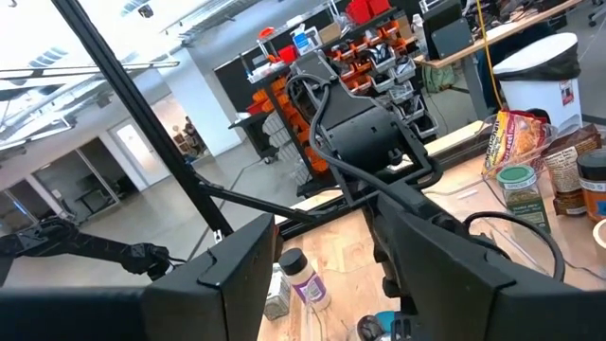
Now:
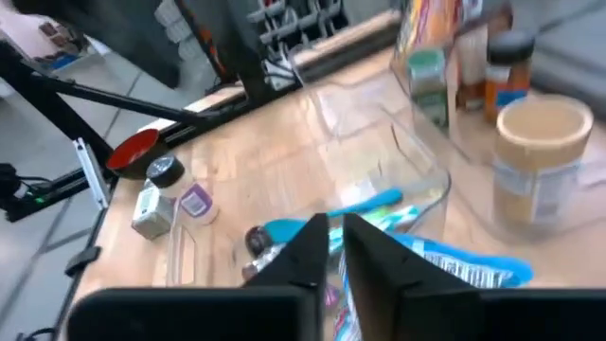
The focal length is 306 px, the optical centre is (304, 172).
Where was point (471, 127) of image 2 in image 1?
[575, 233]
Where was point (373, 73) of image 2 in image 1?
[467, 180]
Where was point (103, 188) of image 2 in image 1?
hidden
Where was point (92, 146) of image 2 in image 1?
[226, 236]
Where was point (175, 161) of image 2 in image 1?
[302, 255]
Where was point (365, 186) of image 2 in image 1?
hidden
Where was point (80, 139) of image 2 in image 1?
[218, 231]
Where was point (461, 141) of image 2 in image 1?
[566, 247]
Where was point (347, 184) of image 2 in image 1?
hidden
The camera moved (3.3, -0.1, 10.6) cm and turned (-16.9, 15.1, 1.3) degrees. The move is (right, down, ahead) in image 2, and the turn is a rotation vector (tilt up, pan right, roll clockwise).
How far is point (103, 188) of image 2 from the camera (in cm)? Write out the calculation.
Match in image 1: hidden, so can't triangulate
Depth ~ 61.7 cm
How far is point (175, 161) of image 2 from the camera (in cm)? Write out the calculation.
Match in image 1: (302, 255)
Lens distortion: small
Without the rotation = (302, 255) rotated by (16.9, -15.1, -1.3) degrees = (221, 165)
Shift in x = 221 - 175 = 46 px
Pixels from centre = 221 - 304 = -83 px
Depth = (focal length * move right - pixels from centre * move ahead) / shift = (306 * 3.3 - (-83) * 10.6) / 46 = (1009.8 - (-879.8)) / 46 = 1889.6 / 46 = 41.1 cm
